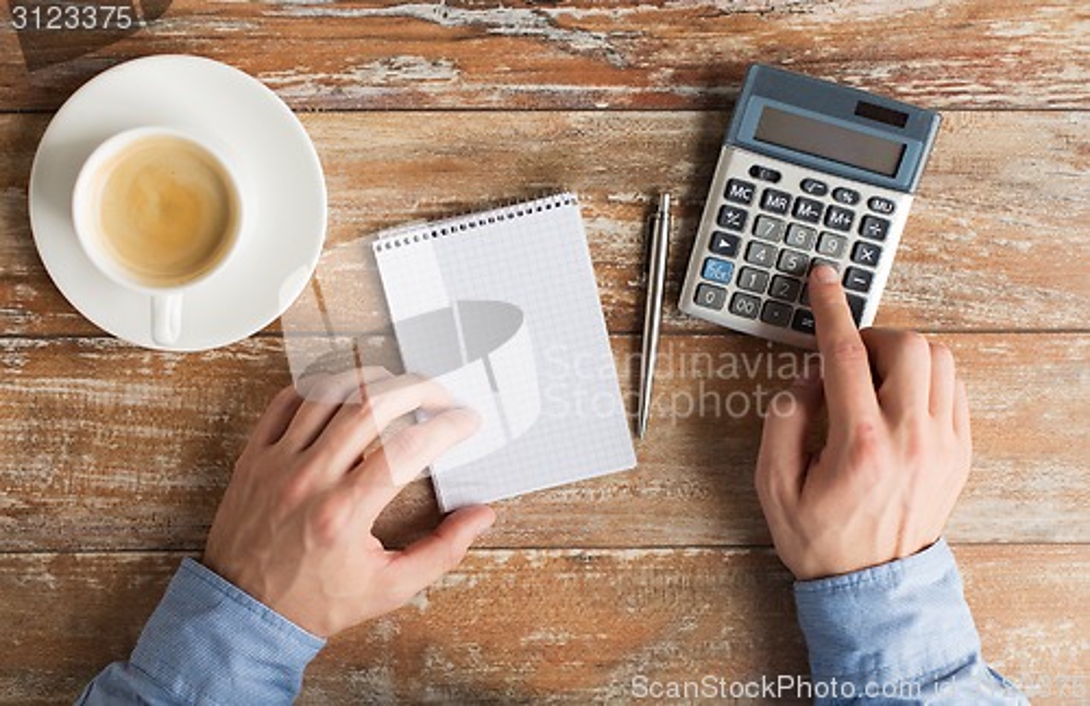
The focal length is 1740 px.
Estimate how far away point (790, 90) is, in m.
0.91
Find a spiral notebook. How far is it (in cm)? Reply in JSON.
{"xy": [511, 345], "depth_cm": 94.0}
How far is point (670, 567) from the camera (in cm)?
95.4
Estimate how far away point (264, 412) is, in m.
0.94
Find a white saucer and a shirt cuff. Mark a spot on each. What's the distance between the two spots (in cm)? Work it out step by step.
White saucer: pixel (256, 153), depth ≈ 89.5 cm
Shirt cuff: pixel (888, 622), depth ≈ 90.5 cm
Offset in the image plane ≈ 40.8 cm
Depth offset = 90.5 - 89.5 = 1.0 cm
Distance = √(offset in the image plane² + depth offset²) = √(40.8² + 1.0²) = 40.8 cm
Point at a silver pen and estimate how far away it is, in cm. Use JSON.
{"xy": [652, 308], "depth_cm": 93.2}
